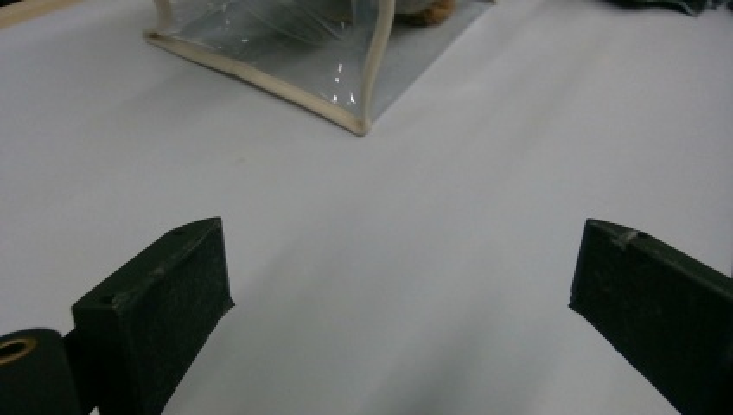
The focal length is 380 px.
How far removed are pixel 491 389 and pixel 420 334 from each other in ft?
0.12

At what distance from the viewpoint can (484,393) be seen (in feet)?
0.51

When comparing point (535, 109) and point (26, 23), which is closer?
point (535, 109)

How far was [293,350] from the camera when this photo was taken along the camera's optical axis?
16.1 cm

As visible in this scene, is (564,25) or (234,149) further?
(564,25)

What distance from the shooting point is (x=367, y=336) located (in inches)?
6.56

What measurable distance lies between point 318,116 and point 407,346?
0.16 metres

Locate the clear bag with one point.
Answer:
(346, 78)

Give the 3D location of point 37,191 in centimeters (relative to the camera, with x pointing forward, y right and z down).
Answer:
(20.5, -18.2, -0.9)

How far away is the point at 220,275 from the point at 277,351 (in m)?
0.09

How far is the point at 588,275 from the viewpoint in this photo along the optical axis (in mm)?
83

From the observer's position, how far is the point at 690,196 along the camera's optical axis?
0.23 meters

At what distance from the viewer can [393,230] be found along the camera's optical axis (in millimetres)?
202

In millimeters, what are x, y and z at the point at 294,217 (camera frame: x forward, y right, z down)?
(205, -39, 5)

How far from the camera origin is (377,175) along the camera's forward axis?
227mm

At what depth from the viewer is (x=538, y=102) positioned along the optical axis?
28.0 centimetres

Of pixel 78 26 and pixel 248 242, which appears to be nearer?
pixel 248 242

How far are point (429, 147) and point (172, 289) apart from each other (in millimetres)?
197
